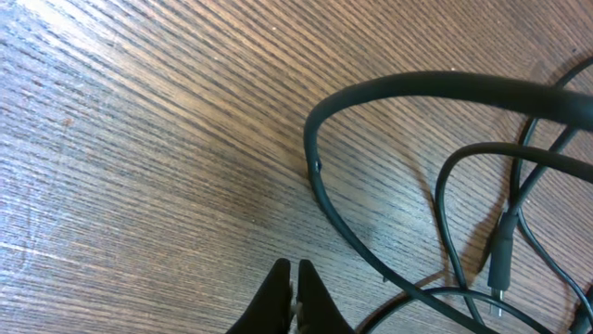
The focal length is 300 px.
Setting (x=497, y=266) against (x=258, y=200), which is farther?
(x=497, y=266)

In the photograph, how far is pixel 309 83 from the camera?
0.105m

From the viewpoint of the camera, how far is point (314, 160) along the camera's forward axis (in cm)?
11.2

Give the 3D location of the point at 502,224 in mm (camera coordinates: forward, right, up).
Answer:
(152, 105, -29)

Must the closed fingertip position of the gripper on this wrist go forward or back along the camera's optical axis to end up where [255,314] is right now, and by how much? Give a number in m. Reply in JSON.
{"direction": "back", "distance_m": 0.035}

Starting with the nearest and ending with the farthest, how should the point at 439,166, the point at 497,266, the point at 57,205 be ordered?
1. the point at 57,205
2. the point at 439,166
3. the point at 497,266

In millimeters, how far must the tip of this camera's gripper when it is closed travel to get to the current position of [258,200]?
29

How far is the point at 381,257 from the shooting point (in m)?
0.134

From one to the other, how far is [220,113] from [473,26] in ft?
0.347

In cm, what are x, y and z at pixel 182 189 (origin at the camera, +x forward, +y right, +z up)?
(10.1, -3.8, -0.7)

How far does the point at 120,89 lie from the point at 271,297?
73 millimetres

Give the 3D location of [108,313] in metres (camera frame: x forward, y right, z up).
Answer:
(0.103, -0.065, -0.050)

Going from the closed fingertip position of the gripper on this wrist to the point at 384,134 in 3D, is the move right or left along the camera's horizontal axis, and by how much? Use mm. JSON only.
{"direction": "right", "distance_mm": 35}

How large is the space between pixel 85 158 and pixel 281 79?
6.5 centimetres

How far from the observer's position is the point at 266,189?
0.360 ft

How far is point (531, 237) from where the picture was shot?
6.32 inches

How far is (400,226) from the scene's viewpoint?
13.3 centimetres

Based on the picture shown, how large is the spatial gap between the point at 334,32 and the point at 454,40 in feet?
0.172

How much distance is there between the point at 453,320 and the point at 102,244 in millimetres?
166

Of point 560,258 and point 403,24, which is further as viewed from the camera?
point 560,258

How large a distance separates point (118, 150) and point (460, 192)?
141 mm

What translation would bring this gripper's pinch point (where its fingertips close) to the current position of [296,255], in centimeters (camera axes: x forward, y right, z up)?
(2.5, 0.1, -0.1)

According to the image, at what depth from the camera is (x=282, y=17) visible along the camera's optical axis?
0.097m

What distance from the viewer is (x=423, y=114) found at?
123 mm

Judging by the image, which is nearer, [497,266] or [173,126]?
[173,126]

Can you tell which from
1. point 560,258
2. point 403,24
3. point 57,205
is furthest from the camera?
point 560,258

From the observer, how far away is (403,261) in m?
0.139
